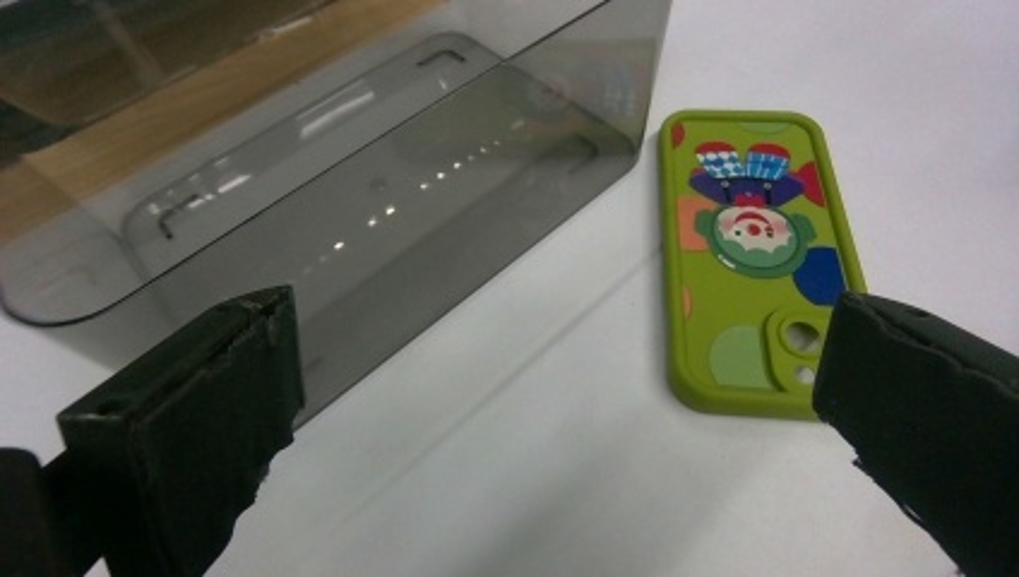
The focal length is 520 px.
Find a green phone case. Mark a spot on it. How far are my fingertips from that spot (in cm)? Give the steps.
Where the fingertips would meet: pixel (554, 323), depth ≈ 11.4 cm
Green phone case: pixel (763, 268), depth ≈ 21.0 cm
Forward = object depth − fingertip depth = 21.0 − 11.4 = 9.6 cm
Right of the fingertips ≈ 9.3 cm
Down from the fingertips ≈ -1.6 cm
Total distance = √(forward² + right² + down²) = √(9.6² + 9.3² + (-1.6)²) = 13.5 cm
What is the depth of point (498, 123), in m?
0.167
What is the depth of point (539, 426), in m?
0.193
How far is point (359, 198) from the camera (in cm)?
14.6
